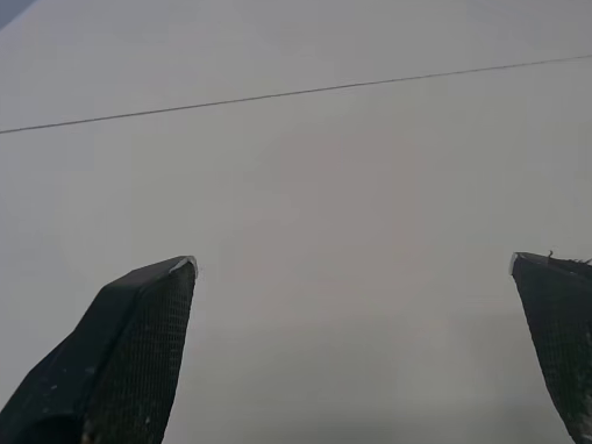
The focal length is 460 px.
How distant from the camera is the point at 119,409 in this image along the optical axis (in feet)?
0.211

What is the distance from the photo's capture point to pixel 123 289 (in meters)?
0.075

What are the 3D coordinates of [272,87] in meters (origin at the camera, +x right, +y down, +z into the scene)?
(-0.013, -0.077, 0.269)

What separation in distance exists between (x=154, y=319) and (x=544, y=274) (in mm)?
71

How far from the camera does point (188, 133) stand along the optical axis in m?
0.250

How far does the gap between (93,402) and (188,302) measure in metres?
0.039

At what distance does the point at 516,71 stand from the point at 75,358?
245mm

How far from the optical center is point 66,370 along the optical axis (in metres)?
0.062

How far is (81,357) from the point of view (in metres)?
0.063

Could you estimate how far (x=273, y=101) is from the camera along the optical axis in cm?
25.7

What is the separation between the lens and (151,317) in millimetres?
76

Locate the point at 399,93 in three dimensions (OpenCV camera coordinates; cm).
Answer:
(5.4, -6.7, 24.0)

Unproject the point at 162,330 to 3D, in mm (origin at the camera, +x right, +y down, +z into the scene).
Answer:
(-23, 19, 80)

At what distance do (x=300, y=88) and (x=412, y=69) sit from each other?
0.208 ft

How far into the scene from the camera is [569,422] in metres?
0.076

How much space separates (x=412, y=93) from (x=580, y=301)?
0.184 metres

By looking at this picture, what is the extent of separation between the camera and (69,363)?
0.063 metres

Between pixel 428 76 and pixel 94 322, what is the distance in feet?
0.745
